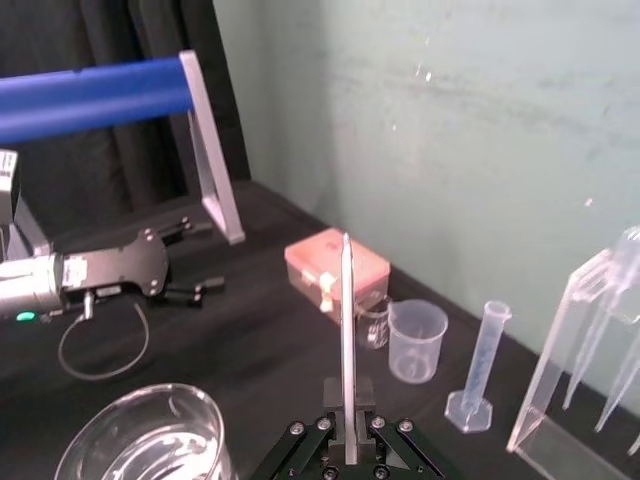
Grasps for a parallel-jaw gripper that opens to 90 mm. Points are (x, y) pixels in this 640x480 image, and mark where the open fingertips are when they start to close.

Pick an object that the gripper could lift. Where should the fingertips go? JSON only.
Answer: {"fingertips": [[469, 350], [509, 325]]}

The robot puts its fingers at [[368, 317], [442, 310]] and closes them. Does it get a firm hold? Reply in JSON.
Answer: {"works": false, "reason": "slips"}

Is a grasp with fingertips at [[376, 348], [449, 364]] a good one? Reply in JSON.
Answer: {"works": false, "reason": "blocked"}

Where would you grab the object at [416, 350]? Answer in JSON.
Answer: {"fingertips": [[373, 335], [458, 342]]}

